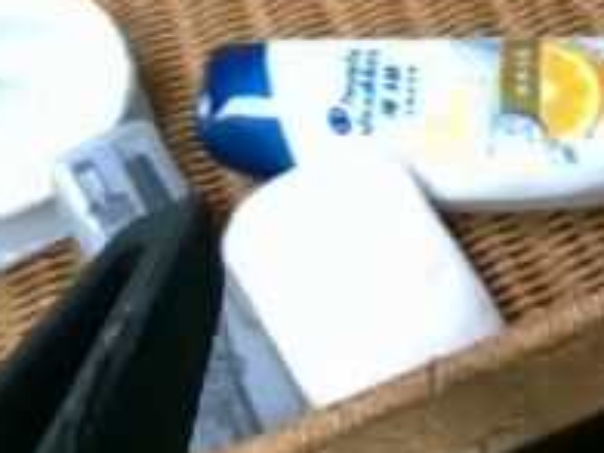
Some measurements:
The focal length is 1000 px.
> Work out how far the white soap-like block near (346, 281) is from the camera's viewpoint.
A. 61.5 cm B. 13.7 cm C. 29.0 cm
C. 29.0 cm
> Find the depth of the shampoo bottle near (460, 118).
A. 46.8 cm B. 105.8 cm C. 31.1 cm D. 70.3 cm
C. 31.1 cm
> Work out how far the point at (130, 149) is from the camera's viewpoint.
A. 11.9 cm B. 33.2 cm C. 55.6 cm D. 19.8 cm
B. 33.2 cm
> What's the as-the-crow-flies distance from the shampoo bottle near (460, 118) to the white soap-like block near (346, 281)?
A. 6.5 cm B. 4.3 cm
A. 6.5 cm
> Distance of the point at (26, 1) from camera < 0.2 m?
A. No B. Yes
A. No
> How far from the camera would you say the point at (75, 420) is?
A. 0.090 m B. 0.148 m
A. 0.090 m
